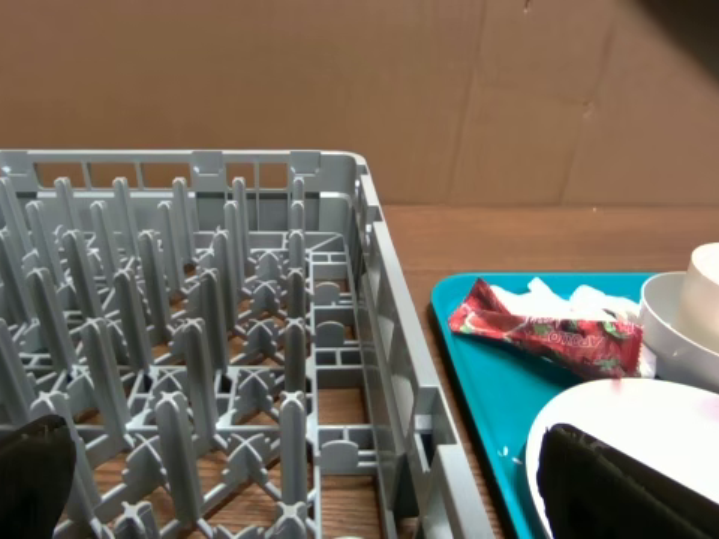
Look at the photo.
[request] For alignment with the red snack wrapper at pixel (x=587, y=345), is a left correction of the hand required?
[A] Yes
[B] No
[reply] B
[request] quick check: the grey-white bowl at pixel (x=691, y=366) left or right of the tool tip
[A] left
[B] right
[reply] B
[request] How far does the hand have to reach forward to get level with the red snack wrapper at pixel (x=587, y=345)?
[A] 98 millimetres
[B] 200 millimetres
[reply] B
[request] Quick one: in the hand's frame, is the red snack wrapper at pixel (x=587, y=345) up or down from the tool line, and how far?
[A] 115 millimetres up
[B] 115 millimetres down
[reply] B
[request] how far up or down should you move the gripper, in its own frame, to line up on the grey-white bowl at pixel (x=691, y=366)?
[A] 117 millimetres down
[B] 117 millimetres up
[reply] A
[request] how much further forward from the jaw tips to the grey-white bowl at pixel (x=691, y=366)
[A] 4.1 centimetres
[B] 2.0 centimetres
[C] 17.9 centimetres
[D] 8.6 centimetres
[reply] C
